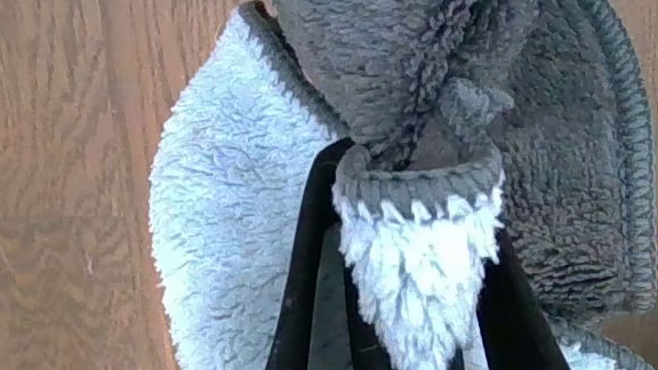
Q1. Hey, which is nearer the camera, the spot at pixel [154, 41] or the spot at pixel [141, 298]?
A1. Going with the spot at pixel [154, 41].

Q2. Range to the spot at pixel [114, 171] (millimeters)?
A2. Maybe 486 mm.

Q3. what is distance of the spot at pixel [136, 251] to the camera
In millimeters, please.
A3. Depth: 509 mm.

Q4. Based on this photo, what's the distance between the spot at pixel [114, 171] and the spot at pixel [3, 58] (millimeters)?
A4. Looks like 95 mm.

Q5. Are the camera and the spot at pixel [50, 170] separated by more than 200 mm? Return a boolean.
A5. True

